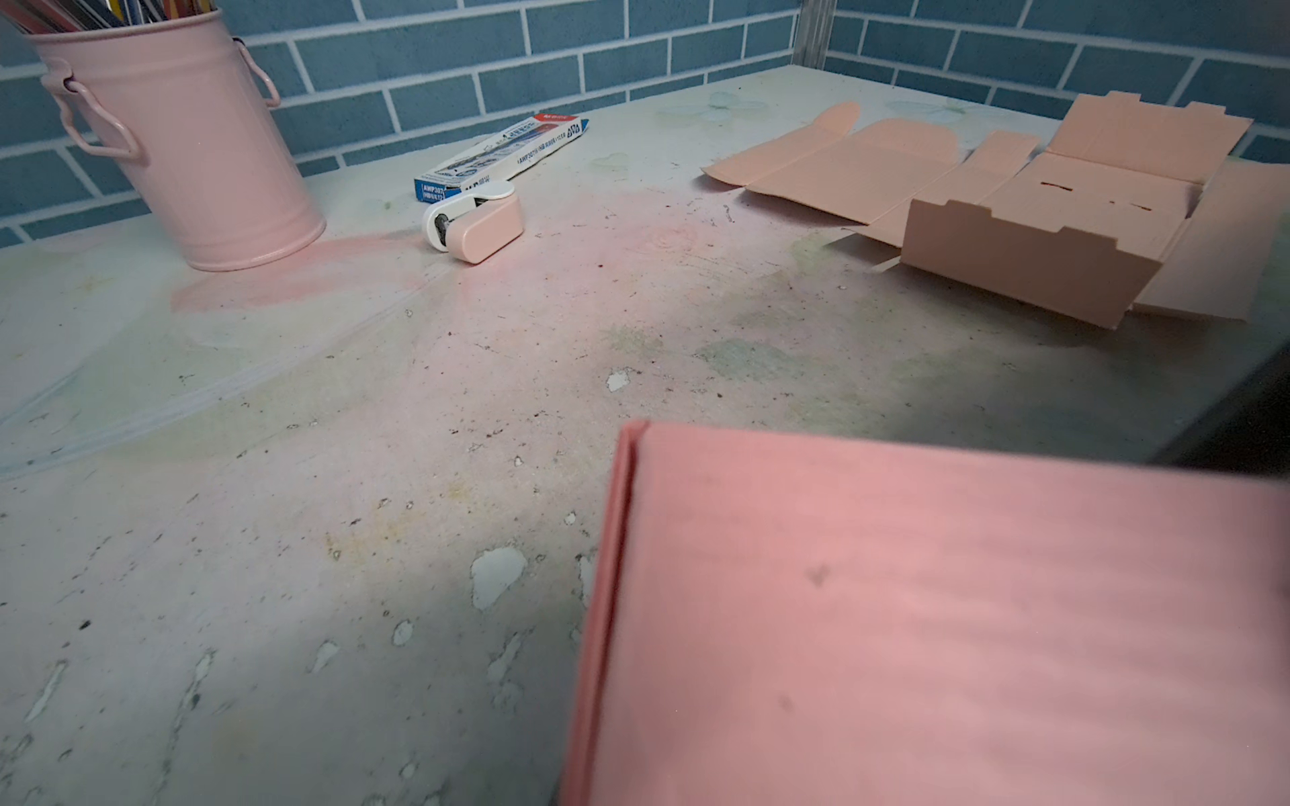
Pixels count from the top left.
Tell me the x, y and z of the stapler as seen from the camera, in m, with x right, y up, z forward. (-0.099, 0.128, 0.286)
